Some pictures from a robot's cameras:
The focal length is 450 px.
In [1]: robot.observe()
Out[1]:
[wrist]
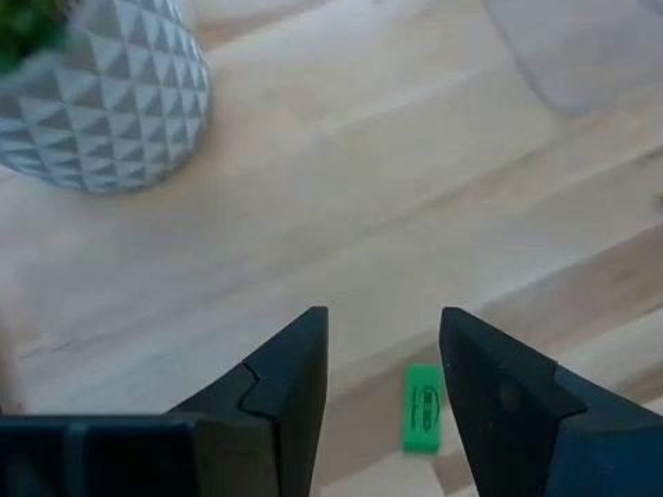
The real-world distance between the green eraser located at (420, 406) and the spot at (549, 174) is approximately 16 centimeters.
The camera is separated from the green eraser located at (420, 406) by 25 centimeters.
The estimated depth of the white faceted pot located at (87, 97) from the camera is 19 centimeters.
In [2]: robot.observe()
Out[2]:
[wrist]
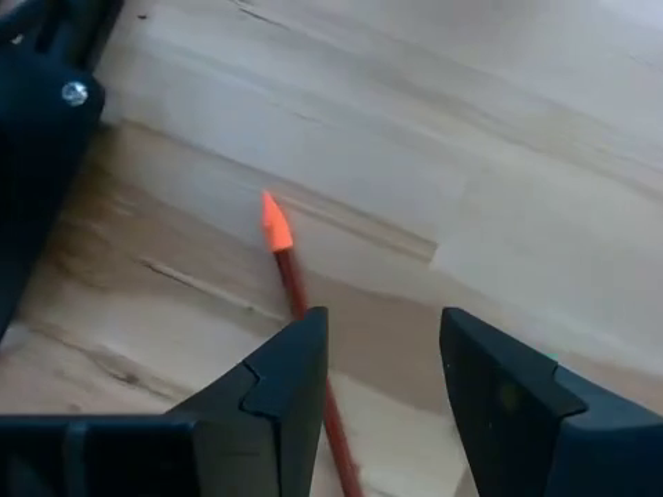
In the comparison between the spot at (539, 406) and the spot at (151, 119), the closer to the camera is the spot at (539, 406).
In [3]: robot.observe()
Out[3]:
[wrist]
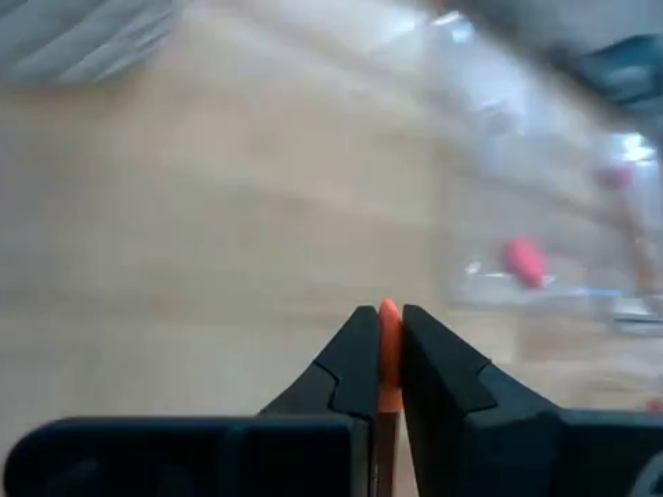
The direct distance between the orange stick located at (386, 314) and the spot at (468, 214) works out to 24 centimeters.
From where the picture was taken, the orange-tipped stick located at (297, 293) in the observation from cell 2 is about 19 centimeters away.
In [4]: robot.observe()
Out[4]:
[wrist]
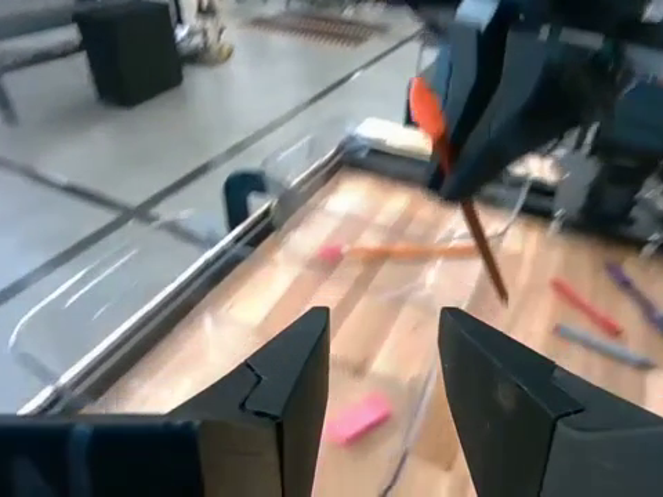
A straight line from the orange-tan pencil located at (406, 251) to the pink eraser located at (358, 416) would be 21 centimeters long.
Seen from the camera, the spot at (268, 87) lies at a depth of 346 centimeters.
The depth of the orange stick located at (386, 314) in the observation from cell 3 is 10 centimeters.
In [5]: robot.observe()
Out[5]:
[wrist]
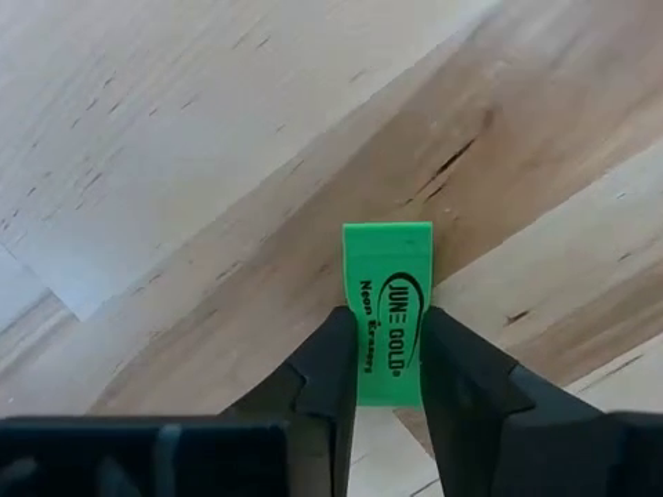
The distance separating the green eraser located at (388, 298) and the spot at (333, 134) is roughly 4 centimeters.
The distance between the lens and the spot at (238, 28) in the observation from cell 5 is 9 centimeters.
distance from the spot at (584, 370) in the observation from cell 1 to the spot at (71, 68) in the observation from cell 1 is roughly 29 centimeters
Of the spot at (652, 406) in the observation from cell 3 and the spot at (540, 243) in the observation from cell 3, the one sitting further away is the spot at (652, 406) in the observation from cell 3.
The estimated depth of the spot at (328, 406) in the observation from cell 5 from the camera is 6 centimeters.
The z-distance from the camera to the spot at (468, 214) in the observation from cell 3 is 32 centimeters.
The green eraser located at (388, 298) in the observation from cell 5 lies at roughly 10 centimeters from the camera.
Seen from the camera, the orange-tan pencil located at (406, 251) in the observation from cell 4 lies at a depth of 50 centimeters.
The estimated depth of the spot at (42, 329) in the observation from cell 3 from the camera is 18 centimeters.
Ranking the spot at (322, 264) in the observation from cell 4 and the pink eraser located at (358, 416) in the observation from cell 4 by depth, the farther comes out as the spot at (322, 264) in the observation from cell 4.
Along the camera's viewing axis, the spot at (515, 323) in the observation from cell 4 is 42 centimeters out.
